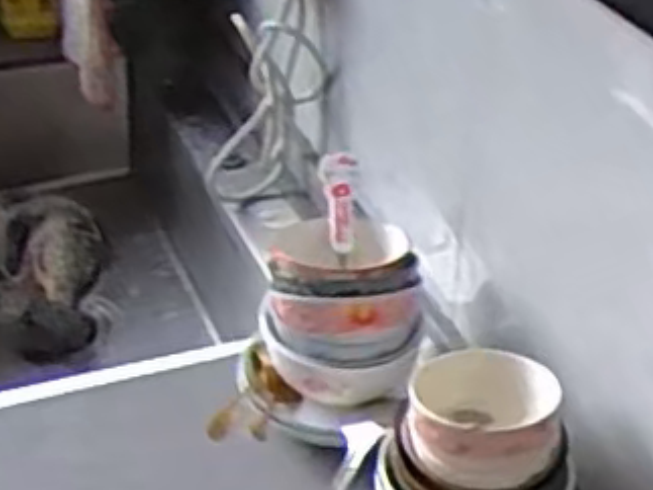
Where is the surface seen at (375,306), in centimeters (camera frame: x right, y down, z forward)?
(3.9, 4.9, 97.6)

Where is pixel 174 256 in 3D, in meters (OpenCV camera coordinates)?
(-0.193, 0.014, 1.565)

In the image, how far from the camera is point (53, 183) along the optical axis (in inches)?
69.50

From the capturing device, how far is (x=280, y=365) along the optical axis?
103.3 centimetres

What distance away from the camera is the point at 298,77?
1.348m

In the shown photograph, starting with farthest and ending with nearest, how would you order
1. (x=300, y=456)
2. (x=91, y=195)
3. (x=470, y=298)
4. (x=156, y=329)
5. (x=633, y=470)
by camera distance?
1. (x=91, y=195)
2. (x=156, y=329)
3. (x=470, y=298)
4. (x=300, y=456)
5. (x=633, y=470)

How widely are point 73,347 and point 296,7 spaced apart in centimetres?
50.3

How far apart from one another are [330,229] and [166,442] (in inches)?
9.24

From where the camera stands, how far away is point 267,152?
57.53 inches

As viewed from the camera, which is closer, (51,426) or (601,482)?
(601,482)

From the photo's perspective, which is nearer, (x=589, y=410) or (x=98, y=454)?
(x=589, y=410)

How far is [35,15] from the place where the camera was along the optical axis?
1798 millimetres

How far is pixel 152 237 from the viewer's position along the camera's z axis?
1599 millimetres

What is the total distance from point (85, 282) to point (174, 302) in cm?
16.3

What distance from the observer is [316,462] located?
101.7cm

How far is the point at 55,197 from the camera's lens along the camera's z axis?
173.5 cm

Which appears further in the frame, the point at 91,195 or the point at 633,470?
the point at 91,195

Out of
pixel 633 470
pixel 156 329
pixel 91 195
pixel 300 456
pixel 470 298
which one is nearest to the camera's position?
pixel 633 470

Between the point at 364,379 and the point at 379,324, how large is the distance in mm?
58

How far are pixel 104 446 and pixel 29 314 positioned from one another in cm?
52.2

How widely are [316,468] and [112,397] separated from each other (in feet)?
0.674

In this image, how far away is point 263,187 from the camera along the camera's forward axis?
1.439m

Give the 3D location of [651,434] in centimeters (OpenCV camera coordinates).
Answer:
(22.2, 12.9, 82.5)
